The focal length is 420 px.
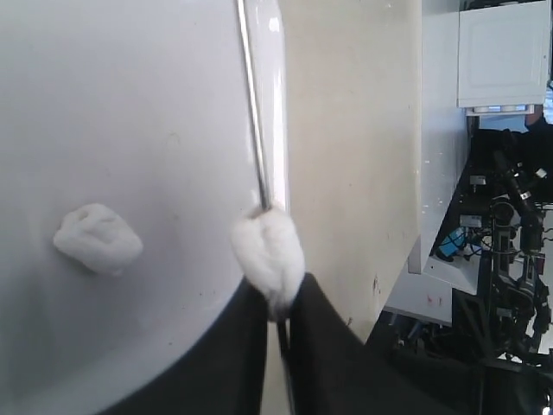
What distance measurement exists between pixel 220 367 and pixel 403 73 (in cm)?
65.8

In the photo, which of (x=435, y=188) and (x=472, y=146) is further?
(x=472, y=146)

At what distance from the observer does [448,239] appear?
156.6 cm

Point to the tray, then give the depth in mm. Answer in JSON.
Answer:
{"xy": [130, 105], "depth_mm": 171}

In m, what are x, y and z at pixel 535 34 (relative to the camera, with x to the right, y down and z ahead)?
(0.788, -0.467, 1.302)

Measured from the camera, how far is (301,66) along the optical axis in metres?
0.329

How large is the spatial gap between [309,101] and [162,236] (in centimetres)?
19.6

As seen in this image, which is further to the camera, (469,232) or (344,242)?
(469,232)

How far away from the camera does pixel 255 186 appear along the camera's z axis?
0.259 m

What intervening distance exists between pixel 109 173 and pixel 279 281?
8.9 centimetres

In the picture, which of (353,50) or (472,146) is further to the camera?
(472,146)

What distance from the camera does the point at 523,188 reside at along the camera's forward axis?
139.1 cm

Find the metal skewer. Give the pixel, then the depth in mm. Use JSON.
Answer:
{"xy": [253, 105], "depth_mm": 255}

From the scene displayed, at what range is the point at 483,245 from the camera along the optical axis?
1.610 meters

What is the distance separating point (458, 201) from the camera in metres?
1.456

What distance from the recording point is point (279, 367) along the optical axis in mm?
296

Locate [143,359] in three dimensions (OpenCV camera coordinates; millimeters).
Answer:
(-55, 71, 178)

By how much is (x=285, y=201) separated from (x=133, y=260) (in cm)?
12.9

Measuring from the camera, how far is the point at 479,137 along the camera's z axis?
178.9 cm
